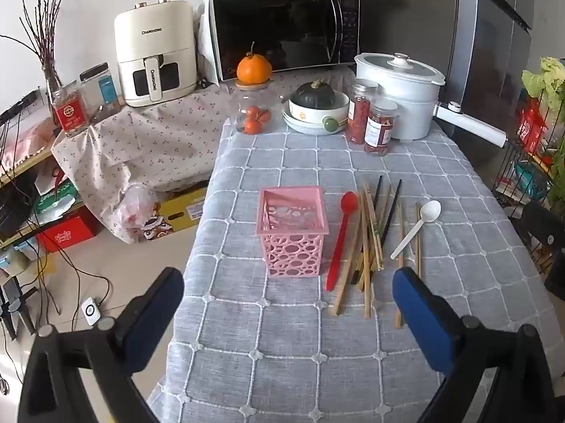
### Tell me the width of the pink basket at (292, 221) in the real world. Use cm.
7.5 centimetres

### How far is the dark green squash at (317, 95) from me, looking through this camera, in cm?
54.5 centimetres

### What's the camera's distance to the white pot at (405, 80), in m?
0.445 metres

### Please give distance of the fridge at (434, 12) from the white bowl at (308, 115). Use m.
0.560 metres

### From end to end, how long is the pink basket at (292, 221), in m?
0.116 metres

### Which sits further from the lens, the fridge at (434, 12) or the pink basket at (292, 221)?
the fridge

